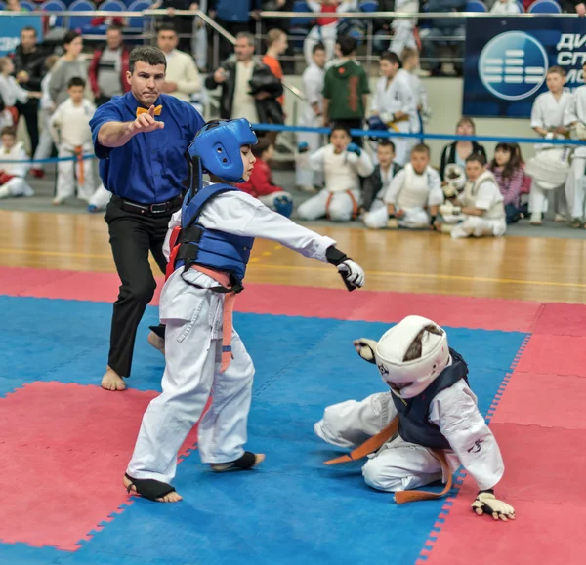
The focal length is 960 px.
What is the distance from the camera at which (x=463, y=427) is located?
159 inches

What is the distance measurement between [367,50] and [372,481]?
10.8m

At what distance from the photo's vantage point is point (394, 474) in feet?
14.0

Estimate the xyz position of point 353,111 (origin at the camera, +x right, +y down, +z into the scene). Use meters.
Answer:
(0.79, -2.24, 12.58)

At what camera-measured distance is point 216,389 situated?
442cm

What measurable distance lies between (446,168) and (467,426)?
7.79 meters

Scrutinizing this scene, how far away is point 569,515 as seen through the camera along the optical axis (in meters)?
4.04

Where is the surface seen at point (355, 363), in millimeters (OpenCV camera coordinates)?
(409, 526, 6234)

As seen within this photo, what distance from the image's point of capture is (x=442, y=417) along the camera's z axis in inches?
160

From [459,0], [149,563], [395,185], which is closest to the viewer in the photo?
[149,563]

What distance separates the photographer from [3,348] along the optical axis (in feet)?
21.1

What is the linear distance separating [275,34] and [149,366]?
7.91 metres

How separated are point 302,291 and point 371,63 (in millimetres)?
7109

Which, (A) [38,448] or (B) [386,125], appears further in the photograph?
(B) [386,125]

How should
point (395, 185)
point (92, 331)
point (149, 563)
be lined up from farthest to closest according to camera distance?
1. point (395, 185)
2. point (92, 331)
3. point (149, 563)

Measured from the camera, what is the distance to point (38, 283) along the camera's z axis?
330 inches

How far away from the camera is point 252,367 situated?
4.48m

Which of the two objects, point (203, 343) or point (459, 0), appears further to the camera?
point (459, 0)

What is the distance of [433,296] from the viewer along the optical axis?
804 cm

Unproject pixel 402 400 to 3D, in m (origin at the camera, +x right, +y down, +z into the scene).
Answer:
(0.49, 0.53, 4.28)

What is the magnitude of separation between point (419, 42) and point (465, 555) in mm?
11215

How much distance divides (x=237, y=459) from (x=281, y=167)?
11045mm
